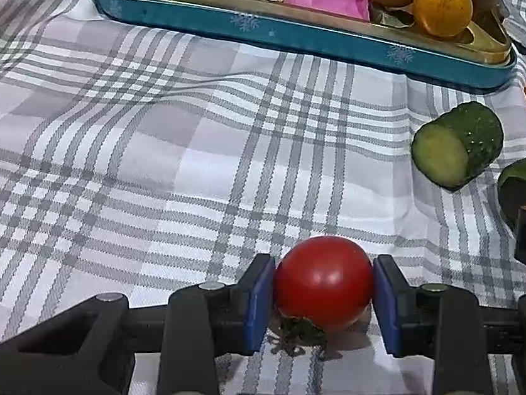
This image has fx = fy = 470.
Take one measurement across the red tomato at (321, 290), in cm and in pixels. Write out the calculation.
Physical size ≈ 2.9 cm
Opposite edges: (310, 321), (341, 237)
Size in the image = √((341 − 310)² + (321 − 237)²) = 90 px
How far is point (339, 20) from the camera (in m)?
0.279
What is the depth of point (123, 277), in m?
0.157
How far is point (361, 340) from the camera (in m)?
0.163
